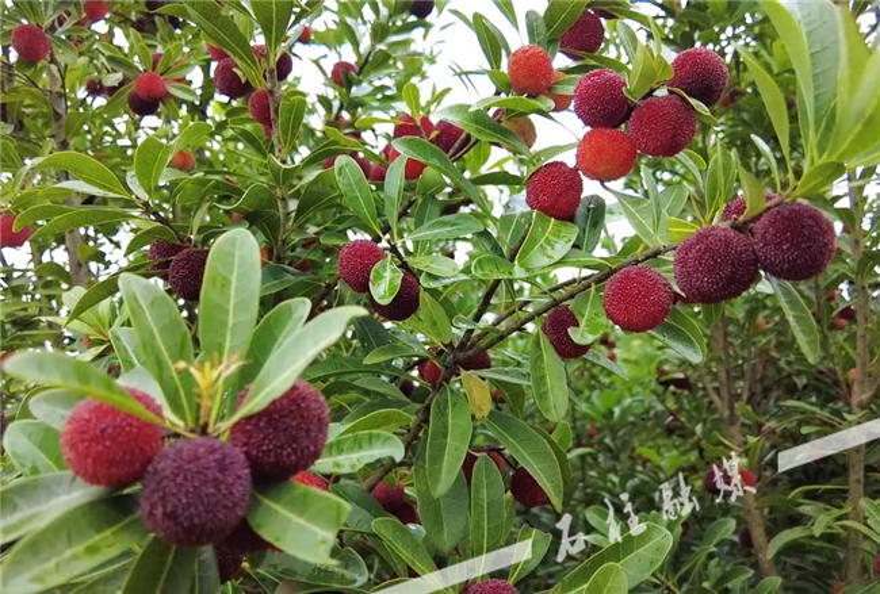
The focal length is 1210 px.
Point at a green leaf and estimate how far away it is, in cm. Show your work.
Pixel: (229, 297)
Endpoints: (218, 389), (238, 229)
Apparent size = sqrt((238 - 218)^2 + (389 - 229)^2) = 161 px
True size: about 4.6 cm
Depth = focal length * true size / apparent size = 1210 * 4.6 / 161 = 34.6 cm
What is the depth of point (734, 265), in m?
0.395
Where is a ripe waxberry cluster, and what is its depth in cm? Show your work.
Pixel: (199, 464)
Endpoints: (69, 464), (318, 456)
Apparent size = sqrt((318 - 69)^2 + (464 - 456)^2) = 249 px
True size: about 6.3 cm
Depth = focal length * true size / apparent size = 1210 * 6.3 / 249 = 30.6 cm
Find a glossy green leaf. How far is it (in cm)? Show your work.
Pixel: (161, 343)
Endpoints: (137, 276), (192, 424)
Apparent size = sqrt((192 - 137)^2 + (424 - 276)^2) = 158 px
True size: about 4.4 cm
Depth = focal length * true size / apparent size = 1210 * 4.4 / 158 = 33.7 cm
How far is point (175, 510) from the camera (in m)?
0.301
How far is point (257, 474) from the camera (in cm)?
32.0
